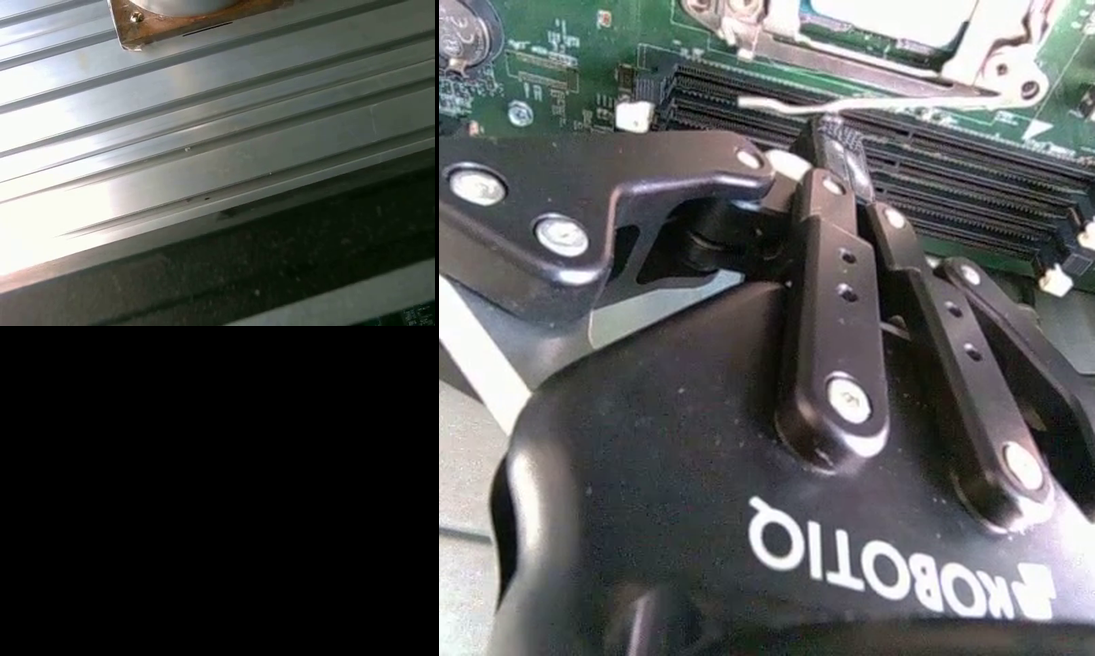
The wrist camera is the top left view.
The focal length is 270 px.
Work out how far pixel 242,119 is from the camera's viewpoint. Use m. 0.222 meters
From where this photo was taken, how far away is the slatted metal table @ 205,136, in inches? 8.7 inches
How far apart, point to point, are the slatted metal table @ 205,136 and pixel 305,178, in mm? 89 millimeters
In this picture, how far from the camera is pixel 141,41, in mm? 225 millimeters
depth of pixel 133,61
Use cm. 22.7 centimeters
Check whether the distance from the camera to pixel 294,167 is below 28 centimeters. yes
